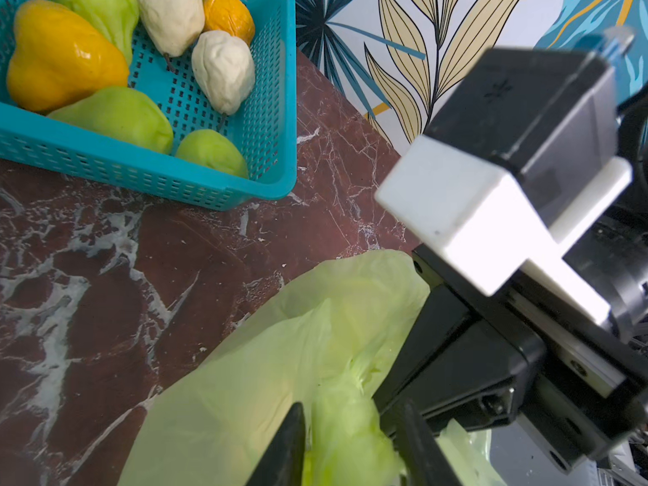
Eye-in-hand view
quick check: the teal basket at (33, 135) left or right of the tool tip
For the teal basket, it's left.
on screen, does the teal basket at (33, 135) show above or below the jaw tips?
In the frame, the teal basket at (33, 135) is above the jaw tips.
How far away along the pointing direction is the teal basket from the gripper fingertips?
Approx. 11.6 cm.
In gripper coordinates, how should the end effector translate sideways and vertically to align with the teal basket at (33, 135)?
Move the gripper 18.8 cm to the left and 7.0 cm up.
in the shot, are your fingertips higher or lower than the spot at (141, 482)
In the shot, the fingertips appear higher than the spot at (141, 482).
